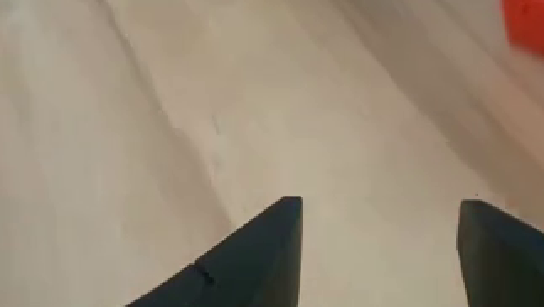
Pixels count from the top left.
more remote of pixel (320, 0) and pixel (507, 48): pixel (320, 0)
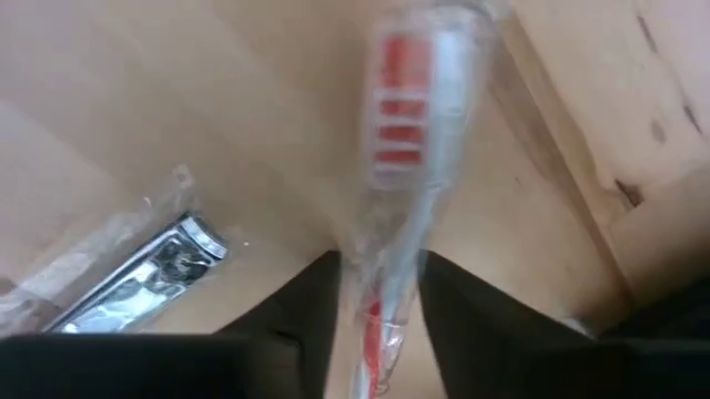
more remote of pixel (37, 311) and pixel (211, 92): pixel (37, 311)
